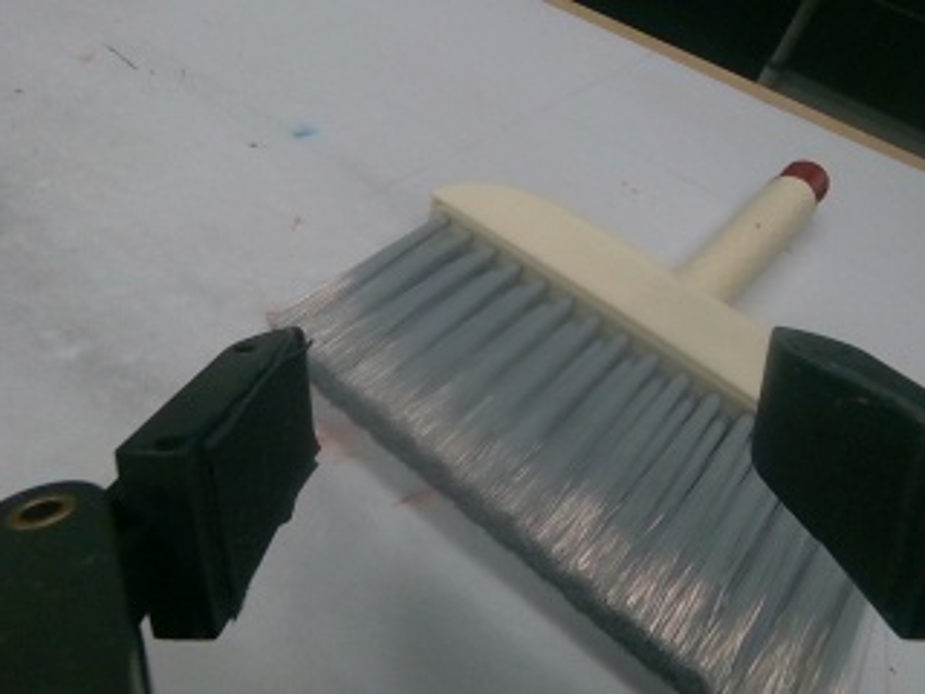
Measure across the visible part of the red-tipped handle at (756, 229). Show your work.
Actual size: about 2.2 cm
Edge pixels: (739, 212), (778, 251)
Size in pixels = sqrt((778 - 739)^2 + (251 - 212)^2) = 55 px
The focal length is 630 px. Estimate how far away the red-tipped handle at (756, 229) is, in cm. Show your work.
Depth = focal length * actual size / size in pixels = 630 * 2.2 / 55 = 25.2 cm
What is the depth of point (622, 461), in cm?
15.1
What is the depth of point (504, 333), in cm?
17.3
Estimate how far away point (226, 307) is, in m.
0.17
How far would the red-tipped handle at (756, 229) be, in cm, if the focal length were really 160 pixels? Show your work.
Depth = focal length * actual size / size in pixels = 160 * 2.2 / 55 = 6.4 cm
